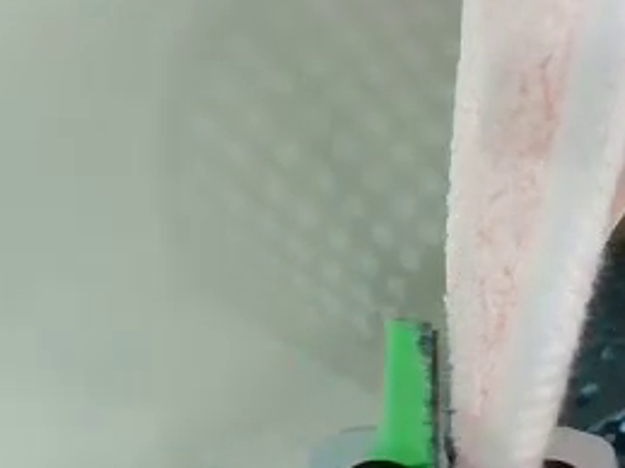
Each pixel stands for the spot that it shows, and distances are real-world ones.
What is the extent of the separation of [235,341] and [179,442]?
86 mm

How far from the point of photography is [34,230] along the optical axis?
505 mm

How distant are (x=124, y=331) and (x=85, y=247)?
0.193 feet

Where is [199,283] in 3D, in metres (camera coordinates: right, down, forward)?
(-0.068, 0.030, 0.521)

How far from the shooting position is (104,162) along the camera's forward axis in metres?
0.49

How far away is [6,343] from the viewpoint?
0.53m

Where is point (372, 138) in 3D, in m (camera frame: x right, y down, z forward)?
(0.034, -0.054, 0.492)

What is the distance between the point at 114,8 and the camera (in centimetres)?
46.0

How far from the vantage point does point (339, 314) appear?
0.53 meters

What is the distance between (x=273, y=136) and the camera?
0.49 m

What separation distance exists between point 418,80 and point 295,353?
18.5 cm

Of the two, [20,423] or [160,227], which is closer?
[160,227]

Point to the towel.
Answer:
[580,114]

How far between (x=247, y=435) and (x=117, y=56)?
0.835 feet

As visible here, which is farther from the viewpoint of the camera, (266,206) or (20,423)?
(20,423)

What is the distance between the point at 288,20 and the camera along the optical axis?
465 mm

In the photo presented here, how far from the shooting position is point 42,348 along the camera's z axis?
0.53 m
